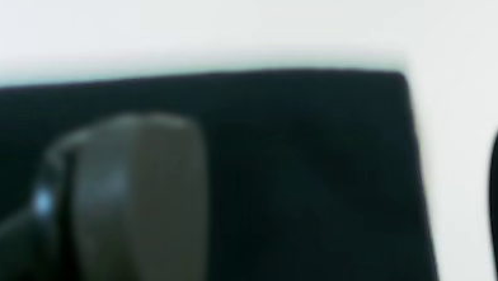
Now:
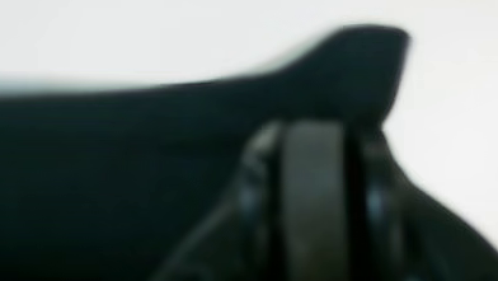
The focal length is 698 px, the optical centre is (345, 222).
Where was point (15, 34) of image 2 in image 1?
out of view
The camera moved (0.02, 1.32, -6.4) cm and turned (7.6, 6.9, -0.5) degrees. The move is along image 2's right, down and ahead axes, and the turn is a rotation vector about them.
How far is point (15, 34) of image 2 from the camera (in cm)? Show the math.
Same point in image 1: out of view, so can't triangulate
Estimated depth ≈ 25.7 cm
